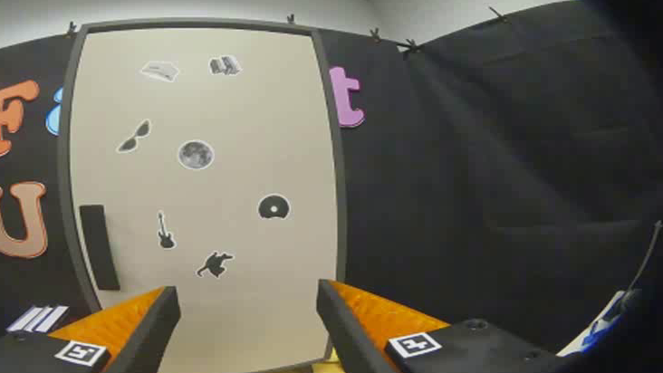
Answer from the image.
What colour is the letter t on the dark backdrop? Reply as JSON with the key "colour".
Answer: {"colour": "pink"}
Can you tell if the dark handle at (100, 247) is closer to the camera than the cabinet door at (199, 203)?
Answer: Yes
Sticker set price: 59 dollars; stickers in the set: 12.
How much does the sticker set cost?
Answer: The sticker set costs 59 dollars.
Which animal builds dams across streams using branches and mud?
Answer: The beaver
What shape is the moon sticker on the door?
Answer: Round, like a circle
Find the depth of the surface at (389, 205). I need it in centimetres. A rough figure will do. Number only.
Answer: 117
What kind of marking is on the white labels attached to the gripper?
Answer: The white labels have black, blocky marker patterns printed on them.
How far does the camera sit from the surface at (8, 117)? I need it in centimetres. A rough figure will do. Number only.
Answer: 46
